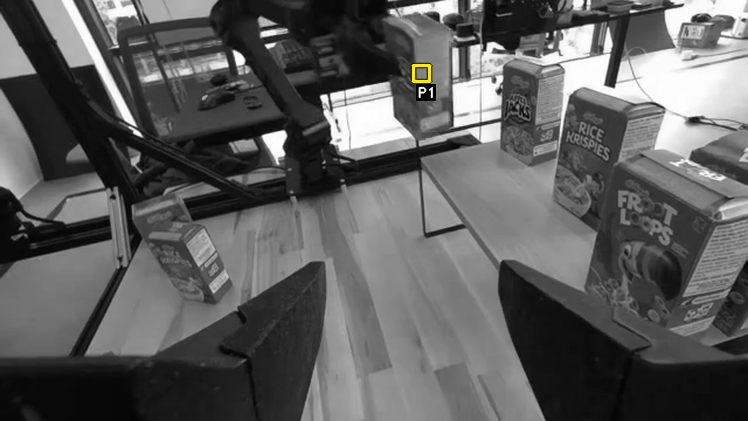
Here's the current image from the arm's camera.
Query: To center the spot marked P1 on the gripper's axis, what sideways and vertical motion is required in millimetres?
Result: right: 30 mm; up: 52 mm
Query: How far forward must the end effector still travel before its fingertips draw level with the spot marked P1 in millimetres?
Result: 325 mm
